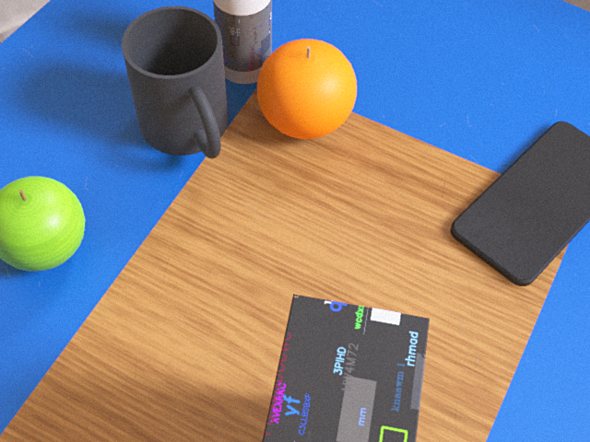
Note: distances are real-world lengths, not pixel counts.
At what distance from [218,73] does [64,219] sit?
15.3 centimetres

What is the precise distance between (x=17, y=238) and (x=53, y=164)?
113 mm

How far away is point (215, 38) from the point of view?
613 millimetres

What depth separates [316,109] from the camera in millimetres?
613

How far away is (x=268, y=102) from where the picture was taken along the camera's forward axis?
0.623 metres

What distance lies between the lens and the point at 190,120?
619mm

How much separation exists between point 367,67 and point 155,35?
0.610 feet

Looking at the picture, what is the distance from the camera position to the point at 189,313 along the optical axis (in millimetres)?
580

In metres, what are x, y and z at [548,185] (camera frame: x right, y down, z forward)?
(0.193, -0.027, 0.635)

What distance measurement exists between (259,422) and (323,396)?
0.163 meters

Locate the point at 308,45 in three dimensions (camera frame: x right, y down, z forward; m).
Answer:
(0.010, -0.132, 0.623)

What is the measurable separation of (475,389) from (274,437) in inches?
8.68

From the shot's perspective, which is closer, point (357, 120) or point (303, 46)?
point (303, 46)

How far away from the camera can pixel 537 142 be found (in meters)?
0.657

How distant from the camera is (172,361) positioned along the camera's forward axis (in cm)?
56.1

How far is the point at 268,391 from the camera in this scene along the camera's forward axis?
0.551 metres

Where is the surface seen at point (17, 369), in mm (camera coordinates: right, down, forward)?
(-188, 101, 556)

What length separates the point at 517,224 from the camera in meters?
0.616

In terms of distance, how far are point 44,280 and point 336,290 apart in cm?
21.0
